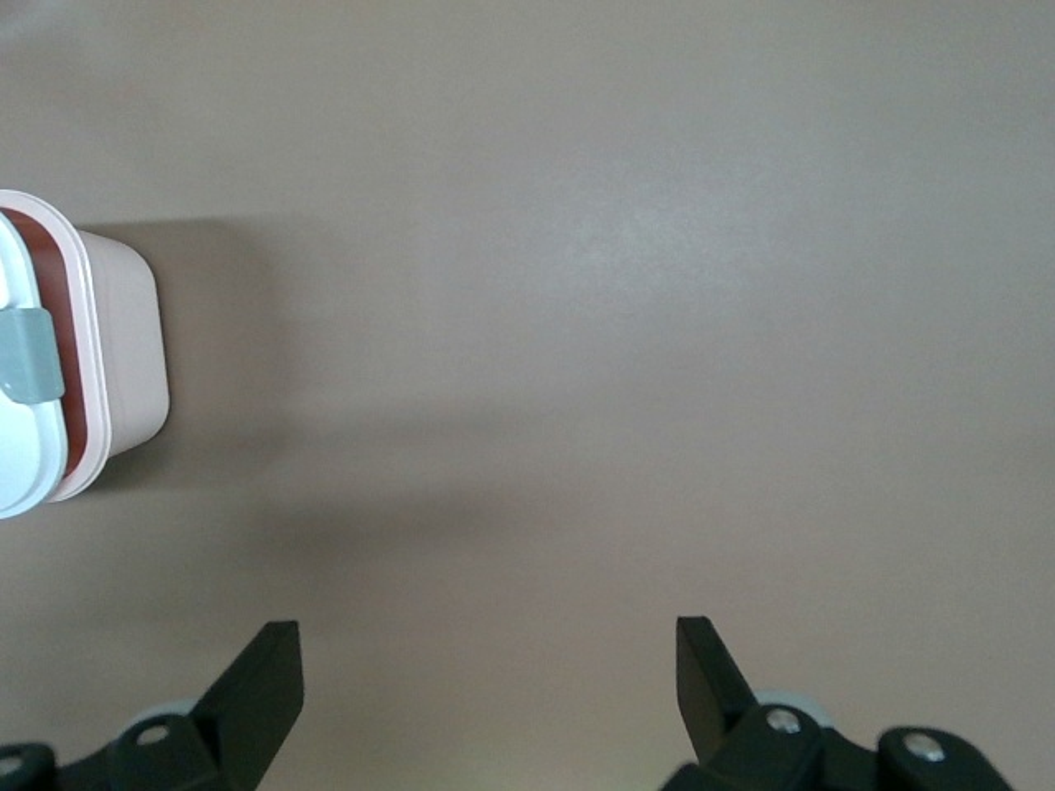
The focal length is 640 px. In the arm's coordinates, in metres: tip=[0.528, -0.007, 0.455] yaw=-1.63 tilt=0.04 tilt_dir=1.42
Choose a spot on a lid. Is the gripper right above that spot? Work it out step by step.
Lid: at (30, 374)
Spot straight below the gripper: (535, 406)
Offset right in the picture ≈ -0.351 m
Offset up in the picture ≈ 0.049 m
Picture right, in the arm's axes = (cos(yaw), sin(yaw)) = (cos(-1.63), sin(-1.63)) = (-0.059, -0.998)
Picture up, in the arm's axes = (-sin(yaw), cos(yaw)) = (0.998, -0.059)
Move = offset right × picture right + offset up × picture up = -0.351 × (-0.059, -0.998) + 0.049 × (0.998, -0.059) = (0.070, 0.347) m
Goal = tip + move = (0.528, -0.007) + (0.070, 0.347) = (0.598, 0.340) m
Length of the move = √(0.070² + 0.347²) = 0.354 m
Lined up (within 0.02 m)? 0.354 ≥ 0.02, so no
